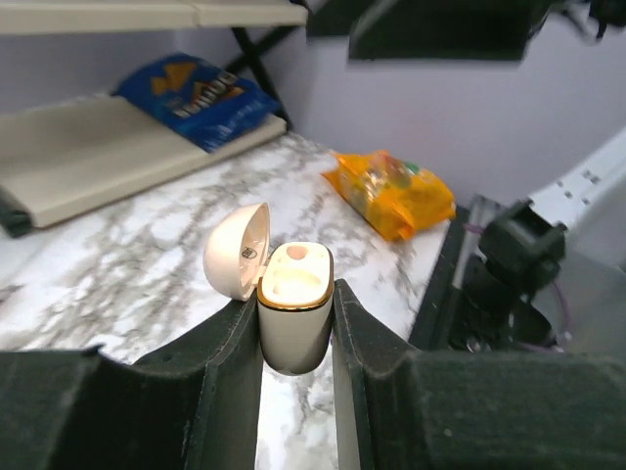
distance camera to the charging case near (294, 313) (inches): 4.1
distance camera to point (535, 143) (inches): 26.2
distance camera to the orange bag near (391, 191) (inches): 22.7
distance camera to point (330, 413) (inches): 14.2
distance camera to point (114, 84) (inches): 29.5
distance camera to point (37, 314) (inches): 14.5
